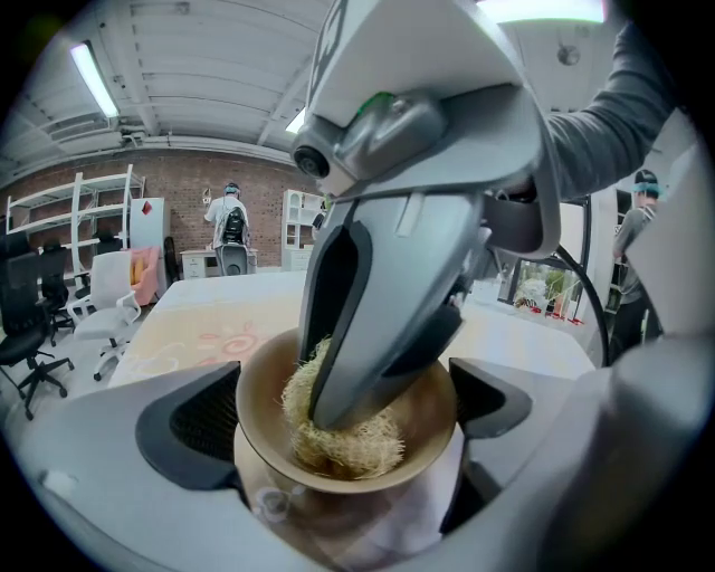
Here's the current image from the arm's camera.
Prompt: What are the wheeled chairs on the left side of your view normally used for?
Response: They are normally used for sitting on, such as when working at a desk.

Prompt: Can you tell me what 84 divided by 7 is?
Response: 84 divided by 7 is 12.

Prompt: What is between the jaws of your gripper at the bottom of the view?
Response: A round, tan bowl with pale, stringy material in it is between the jaws.

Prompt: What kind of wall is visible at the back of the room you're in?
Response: There is a brick wall at the back of the room.

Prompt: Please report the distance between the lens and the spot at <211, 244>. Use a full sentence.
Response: The camera's distance to the spot at <211, 244> comes out to 2.43 m.

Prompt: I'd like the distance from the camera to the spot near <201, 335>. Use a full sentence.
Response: Measured from the camera, the spot near <201, 335> is 0.16 m away.

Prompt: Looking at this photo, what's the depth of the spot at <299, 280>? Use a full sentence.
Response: The spot at <299, 280> has a depth from the camera of 0.48 m.

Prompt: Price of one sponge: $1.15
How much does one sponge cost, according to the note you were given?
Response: One sponge costs $1.15.

